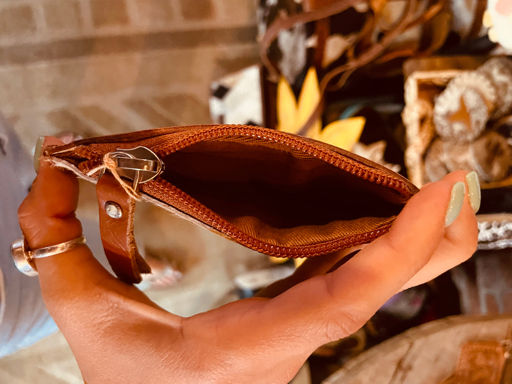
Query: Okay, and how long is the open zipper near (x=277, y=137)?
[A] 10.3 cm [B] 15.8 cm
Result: [A]
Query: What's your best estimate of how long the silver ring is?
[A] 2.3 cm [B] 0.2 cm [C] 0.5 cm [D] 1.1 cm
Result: [A]
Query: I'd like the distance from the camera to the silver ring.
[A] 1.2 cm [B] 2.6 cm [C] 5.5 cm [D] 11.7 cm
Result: [D]
